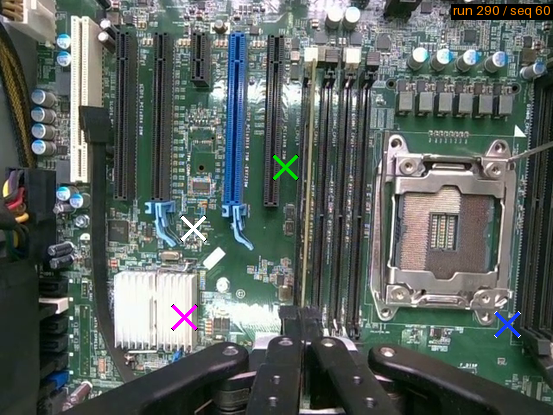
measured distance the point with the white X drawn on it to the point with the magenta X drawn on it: 0.050 meters.
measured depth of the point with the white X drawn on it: 0.195 meters.
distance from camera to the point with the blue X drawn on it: 0.192 meters.
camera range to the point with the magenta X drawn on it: 0.189 meters.
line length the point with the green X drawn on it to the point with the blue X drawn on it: 0.155 meters.
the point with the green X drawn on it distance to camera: 0.191 meters.
